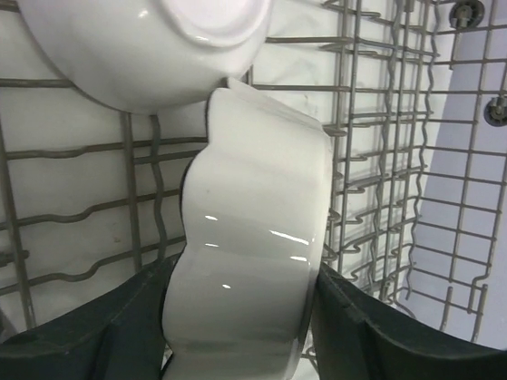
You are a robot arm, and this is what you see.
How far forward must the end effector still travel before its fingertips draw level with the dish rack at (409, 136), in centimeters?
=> Something like 25.0 cm.
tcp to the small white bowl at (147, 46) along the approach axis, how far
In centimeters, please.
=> Something like 5.3 cm.
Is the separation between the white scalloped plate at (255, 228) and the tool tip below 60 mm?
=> Yes.
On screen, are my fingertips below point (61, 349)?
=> No.
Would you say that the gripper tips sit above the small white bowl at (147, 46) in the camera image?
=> No.
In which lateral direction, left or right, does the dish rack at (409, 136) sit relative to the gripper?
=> Right.
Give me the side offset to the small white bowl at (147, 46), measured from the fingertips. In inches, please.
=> Roughly 1.3 in to the left for the small white bowl at (147, 46).
